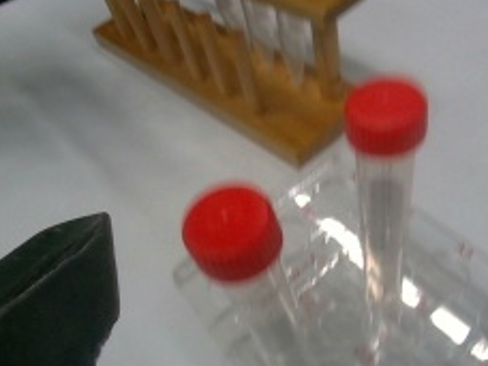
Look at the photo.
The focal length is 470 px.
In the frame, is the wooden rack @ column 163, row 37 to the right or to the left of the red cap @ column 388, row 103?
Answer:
Left
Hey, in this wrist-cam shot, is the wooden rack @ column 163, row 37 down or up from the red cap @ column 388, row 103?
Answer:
Up
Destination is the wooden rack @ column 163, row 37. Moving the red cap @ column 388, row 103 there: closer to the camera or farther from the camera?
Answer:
Farther
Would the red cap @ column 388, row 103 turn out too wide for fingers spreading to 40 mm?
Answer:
No
